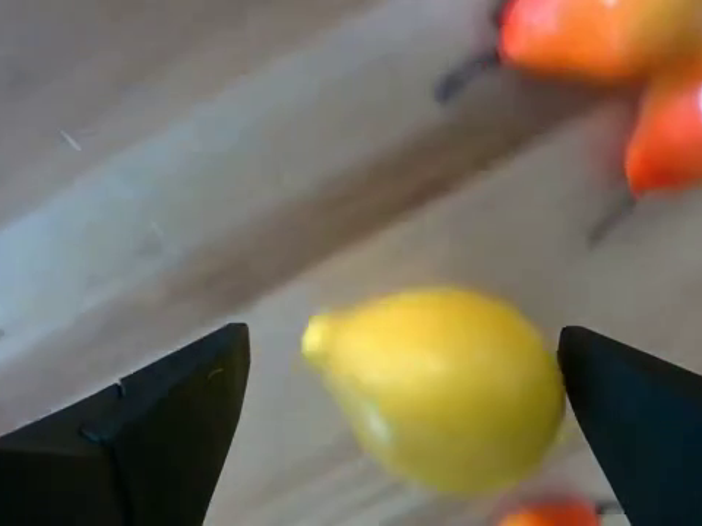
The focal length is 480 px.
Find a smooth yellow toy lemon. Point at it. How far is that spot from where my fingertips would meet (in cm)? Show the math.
Where the fingertips would meet: at (402, 349), depth ≈ 11.0 cm
Smooth yellow toy lemon: at (432, 358), depth ≈ 8.9 cm
Forward = object depth − fingertip depth = 8.9 − 11.0 = -2.1 cm
Right of the fingertips ≈ 0.4 cm
Down from the fingertips ≈ -0.2 cm
Total distance = √(forward² + right² + down²) = √((-2.1)² + 0.4² + (-0.2)²) = 2.1 cm
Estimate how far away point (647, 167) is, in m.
0.104
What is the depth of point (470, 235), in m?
0.117
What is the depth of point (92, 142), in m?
0.098
